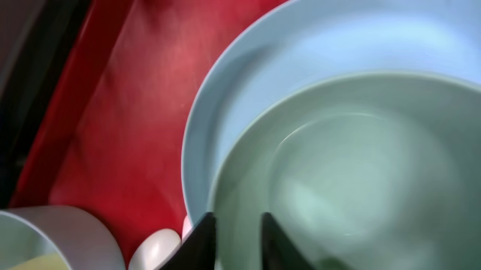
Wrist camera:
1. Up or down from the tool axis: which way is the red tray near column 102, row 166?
Down.
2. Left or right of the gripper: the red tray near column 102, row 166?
Left.
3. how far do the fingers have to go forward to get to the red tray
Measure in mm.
74 millimetres.
